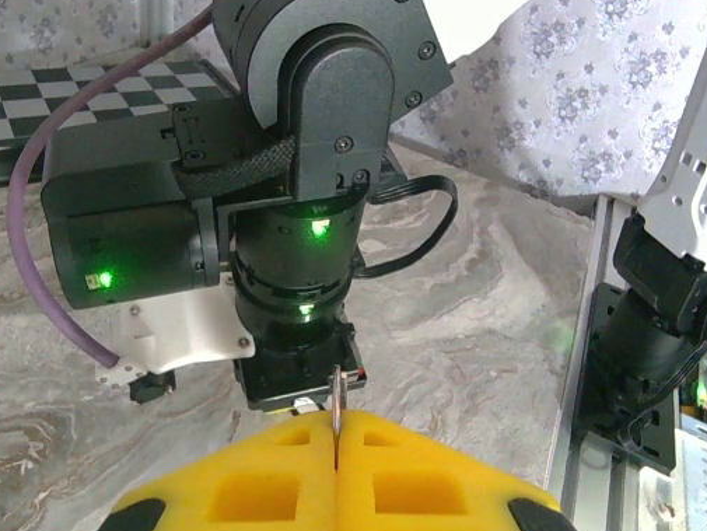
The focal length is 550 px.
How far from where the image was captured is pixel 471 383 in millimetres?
431

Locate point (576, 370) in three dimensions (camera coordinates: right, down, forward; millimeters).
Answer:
(183, 86, 465)

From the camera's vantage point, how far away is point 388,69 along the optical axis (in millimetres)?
168

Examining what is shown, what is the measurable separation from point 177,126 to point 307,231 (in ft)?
0.21

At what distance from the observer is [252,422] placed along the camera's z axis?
0.37 meters

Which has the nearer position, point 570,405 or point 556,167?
point 570,405

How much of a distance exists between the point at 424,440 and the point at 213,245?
146 millimetres

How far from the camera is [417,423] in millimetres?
392

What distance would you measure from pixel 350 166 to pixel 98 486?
0.25 m

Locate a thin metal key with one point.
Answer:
(335, 392)

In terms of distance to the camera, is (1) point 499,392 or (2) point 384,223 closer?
(1) point 499,392

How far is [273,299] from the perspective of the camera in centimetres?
25.1

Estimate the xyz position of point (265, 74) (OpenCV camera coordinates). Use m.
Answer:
(-0.028, -0.060, 0.168)

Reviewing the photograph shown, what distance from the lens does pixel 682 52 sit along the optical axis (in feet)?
2.01

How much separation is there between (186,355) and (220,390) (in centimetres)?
11.8

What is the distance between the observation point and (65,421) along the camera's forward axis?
0.34 m

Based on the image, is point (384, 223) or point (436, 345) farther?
point (384, 223)

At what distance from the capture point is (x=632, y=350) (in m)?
0.43
